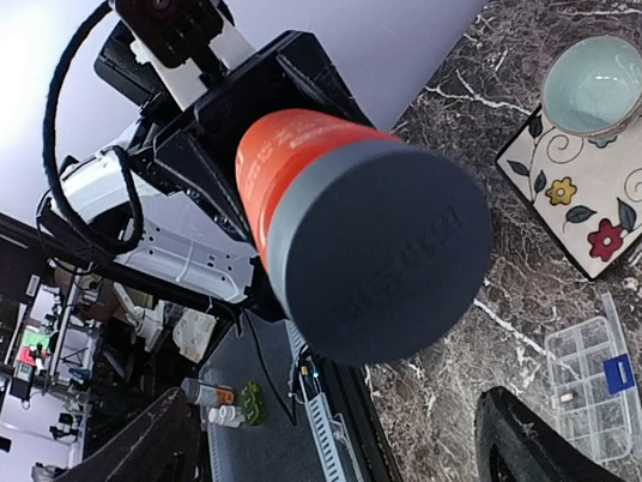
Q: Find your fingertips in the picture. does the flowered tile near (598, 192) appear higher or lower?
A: higher
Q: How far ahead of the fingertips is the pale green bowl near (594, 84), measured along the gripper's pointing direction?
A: approx. 12.4in
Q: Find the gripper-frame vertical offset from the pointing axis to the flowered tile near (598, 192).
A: 2.1in down
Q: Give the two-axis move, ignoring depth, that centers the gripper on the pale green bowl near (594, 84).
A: 10.6in to the right and 1.8in up
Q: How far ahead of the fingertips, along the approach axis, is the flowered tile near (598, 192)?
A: approx. 10.3in
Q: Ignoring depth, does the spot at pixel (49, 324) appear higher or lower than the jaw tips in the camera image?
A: higher
